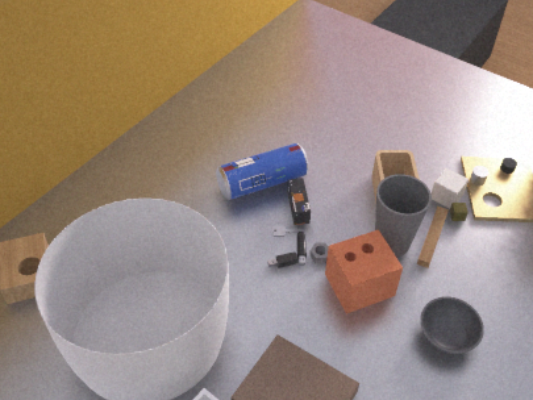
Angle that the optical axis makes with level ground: 49°
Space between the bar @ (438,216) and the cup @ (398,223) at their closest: 16 millimeters
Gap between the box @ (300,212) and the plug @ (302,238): 20 millimeters
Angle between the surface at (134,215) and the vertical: 1°
